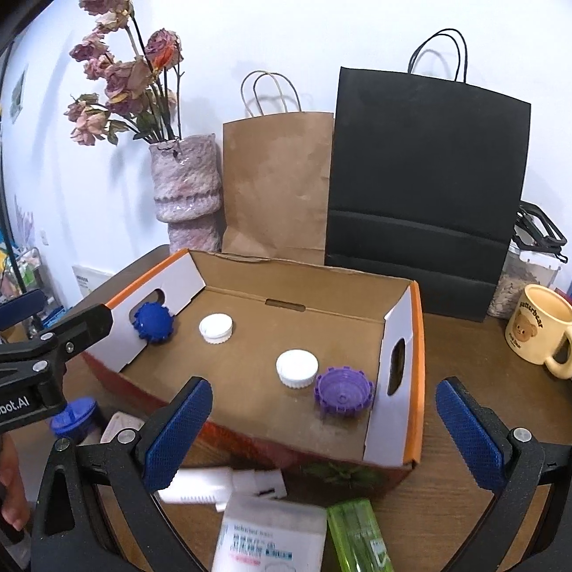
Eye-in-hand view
Q1. What sign is the yellow mug's horizontal offset from centre if leftward counts as positive, negative or positive?
A1. negative

Q2. Seen from the camera, which direction should I sweep my arm to get from the yellow mug over to the white cap at x=298, y=366: right or left?
A2. left

